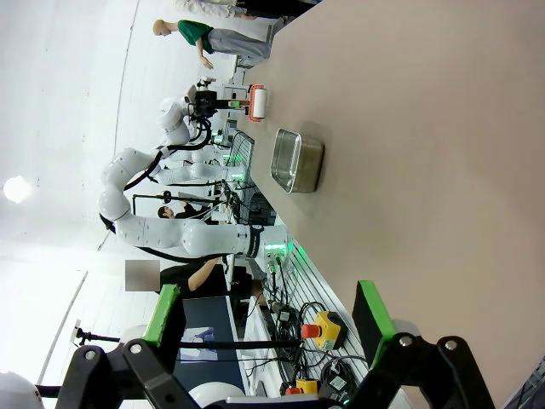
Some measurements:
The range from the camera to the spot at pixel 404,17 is 370 millimeters.
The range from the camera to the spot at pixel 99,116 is 3299 millimeters.
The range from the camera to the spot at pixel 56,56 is 2881 millimeters.
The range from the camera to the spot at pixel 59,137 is 3192 millimeters.
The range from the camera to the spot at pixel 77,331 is 675 millimeters.
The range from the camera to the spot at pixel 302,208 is 701 millimeters.
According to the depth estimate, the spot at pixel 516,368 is 185 millimeters from the camera.
